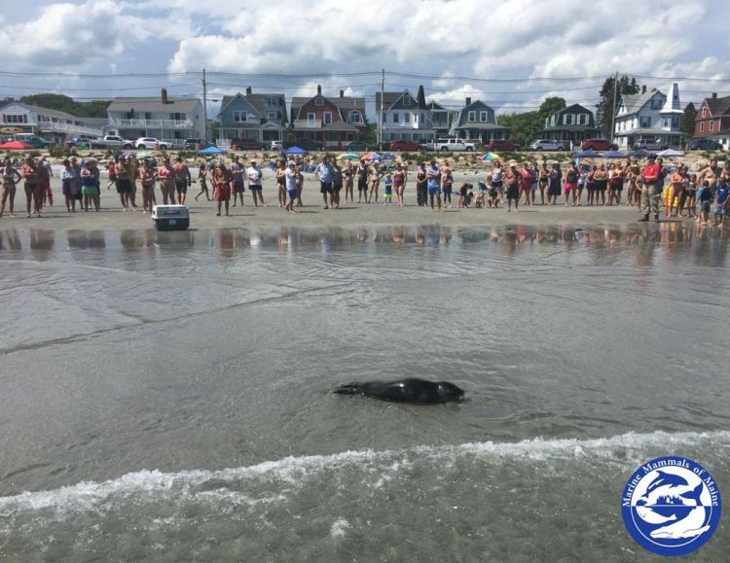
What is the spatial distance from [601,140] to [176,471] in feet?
233

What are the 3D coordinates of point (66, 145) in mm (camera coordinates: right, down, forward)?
(-30072, -13736, 64375)

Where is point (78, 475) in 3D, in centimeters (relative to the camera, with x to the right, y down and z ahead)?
(-190, 129, 423)

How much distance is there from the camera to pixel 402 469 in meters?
4.29

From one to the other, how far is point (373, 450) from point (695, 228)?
16.0 m

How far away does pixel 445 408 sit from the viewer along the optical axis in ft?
17.1

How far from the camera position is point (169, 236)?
1516 cm

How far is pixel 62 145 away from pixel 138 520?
72.7 metres

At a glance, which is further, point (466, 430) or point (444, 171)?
point (444, 171)

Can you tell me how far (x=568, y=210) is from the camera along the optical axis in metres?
22.4

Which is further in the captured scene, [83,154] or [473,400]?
[83,154]

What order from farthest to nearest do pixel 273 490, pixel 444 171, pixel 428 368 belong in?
1. pixel 444 171
2. pixel 428 368
3. pixel 273 490

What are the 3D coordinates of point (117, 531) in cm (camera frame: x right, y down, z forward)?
(-141, 143, 364)

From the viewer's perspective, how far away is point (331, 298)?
29.5ft

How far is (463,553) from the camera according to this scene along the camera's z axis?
3455mm

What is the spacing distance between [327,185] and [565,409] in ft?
55.1

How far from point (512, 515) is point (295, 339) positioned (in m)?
3.70

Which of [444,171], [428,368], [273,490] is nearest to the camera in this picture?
[273,490]

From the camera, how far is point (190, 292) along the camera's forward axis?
9289 millimetres

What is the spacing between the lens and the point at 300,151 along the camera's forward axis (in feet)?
187

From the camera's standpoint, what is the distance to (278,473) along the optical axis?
4238 mm

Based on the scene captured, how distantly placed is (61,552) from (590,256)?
1128 cm

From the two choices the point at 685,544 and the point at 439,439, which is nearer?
the point at 685,544
